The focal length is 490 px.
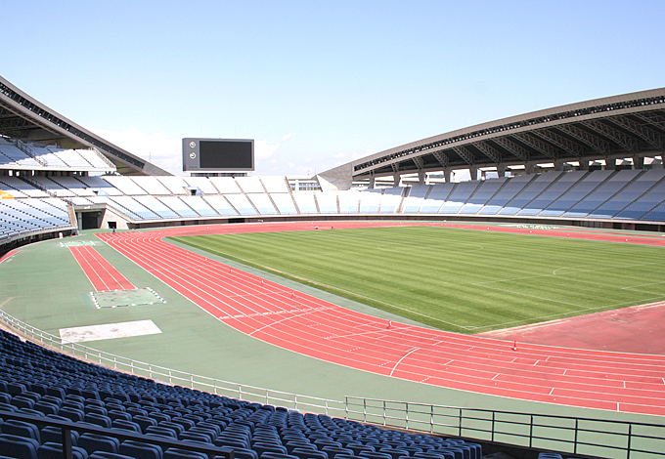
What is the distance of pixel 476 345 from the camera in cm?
1755

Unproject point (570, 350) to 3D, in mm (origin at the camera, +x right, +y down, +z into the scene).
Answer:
(8338, 4229, 17000)

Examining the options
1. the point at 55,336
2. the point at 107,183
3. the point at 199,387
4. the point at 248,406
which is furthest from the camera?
the point at 107,183

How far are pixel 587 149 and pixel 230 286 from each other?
61566 millimetres

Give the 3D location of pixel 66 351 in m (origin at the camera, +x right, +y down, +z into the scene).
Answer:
(-9.42, 4.30, 17.16)

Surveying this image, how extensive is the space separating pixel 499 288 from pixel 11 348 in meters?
22.3

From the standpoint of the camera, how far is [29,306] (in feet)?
77.5

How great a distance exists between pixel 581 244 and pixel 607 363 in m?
33.8

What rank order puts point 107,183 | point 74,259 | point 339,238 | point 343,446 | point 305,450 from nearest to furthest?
point 305,450 → point 343,446 → point 74,259 → point 339,238 → point 107,183

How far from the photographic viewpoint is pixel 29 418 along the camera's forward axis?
3.06 m

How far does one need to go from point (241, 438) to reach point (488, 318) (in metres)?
16.7

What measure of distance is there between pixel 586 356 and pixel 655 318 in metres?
6.60

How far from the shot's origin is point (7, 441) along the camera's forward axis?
390 cm

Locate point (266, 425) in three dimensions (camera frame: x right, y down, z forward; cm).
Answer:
(-108, 322, 796)

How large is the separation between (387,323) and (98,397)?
45.3ft

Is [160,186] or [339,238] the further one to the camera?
[160,186]

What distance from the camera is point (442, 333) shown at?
18906mm

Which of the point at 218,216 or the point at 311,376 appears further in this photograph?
the point at 218,216

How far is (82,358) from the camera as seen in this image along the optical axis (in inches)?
647

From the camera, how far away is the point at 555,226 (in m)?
66.1

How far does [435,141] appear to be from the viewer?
72188 mm

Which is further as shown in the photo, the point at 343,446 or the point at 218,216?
the point at 218,216

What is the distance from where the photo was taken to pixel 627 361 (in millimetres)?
15766
